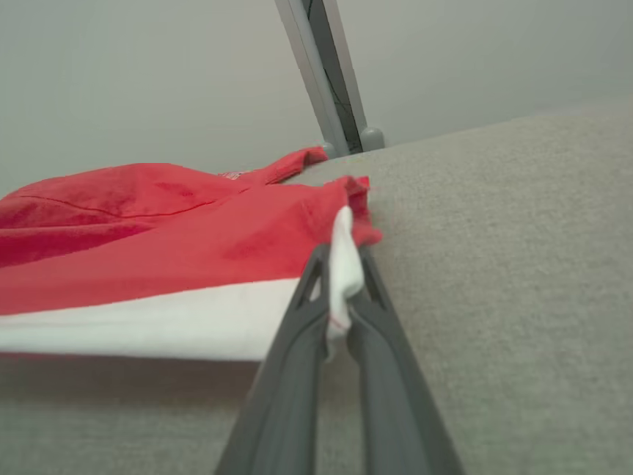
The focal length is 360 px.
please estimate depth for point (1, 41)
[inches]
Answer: Approximately 22.4 inches.
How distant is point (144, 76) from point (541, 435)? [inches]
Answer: They're about 26.4 inches apart.
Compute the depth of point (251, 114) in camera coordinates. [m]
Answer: Maybe 0.606 metres.
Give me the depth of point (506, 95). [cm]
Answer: Close to 54.4 centimetres.
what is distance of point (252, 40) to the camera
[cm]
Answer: Roughly 53.3 centimetres from the viewpoint.
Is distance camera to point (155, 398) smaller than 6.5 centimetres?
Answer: Nope.
